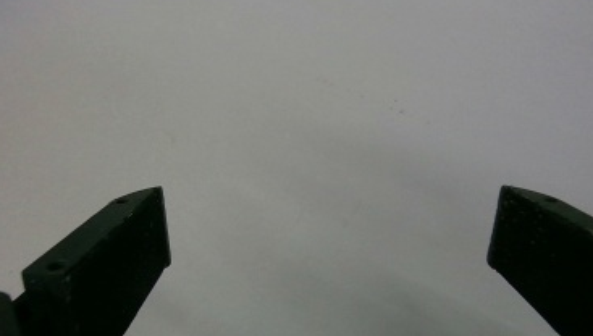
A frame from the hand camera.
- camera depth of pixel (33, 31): 24.9 centimeters
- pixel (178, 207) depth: 15.5 centimeters
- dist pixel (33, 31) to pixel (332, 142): 23.2 centimeters
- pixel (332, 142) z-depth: 17.5 centimeters
